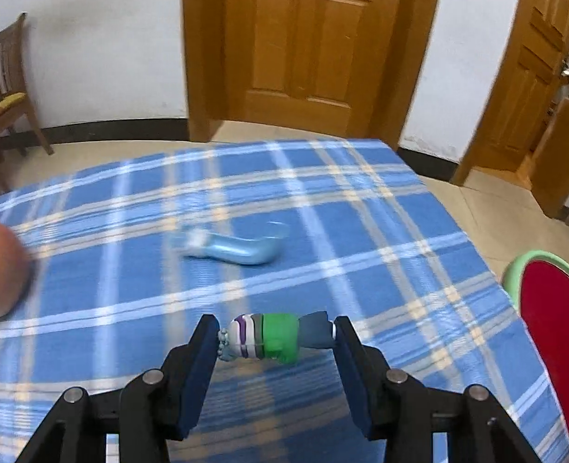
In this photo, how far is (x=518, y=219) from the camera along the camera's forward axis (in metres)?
1.198

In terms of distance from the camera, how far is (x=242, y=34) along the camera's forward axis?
1106mm

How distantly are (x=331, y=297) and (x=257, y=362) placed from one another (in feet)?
0.200

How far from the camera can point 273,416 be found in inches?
4.71

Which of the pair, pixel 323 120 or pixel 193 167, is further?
pixel 323 120

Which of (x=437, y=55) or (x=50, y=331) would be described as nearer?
(x=50, y=331)

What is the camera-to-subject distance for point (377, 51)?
1.072 m

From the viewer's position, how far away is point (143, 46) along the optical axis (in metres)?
0.943

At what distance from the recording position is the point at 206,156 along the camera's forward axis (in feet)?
0.861

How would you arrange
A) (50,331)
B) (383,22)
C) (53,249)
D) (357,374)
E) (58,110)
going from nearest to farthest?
(357,374) → (50,331) → (53,249) → (383,22) → (58,110)

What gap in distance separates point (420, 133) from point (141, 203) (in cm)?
126.3

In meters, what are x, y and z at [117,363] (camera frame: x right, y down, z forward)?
(-0.093, 0.072, 0.126)

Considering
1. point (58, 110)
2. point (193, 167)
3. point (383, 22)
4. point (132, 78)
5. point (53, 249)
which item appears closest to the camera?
point (53, 249)

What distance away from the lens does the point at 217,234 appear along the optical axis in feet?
0.603

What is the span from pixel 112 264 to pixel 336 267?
0.154 meters

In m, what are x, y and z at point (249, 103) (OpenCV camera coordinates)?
(-0.178, -0.670, 1.374)

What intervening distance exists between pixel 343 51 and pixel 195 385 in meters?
1.395

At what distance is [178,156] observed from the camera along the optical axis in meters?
0.260

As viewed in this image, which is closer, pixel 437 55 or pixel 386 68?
pixel 437 55

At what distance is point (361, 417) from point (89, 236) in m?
0.215

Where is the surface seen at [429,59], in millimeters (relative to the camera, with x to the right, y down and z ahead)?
(580, -698, 880)

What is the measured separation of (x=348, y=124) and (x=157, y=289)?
4.642 feet

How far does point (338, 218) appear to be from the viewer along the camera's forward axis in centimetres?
22.1
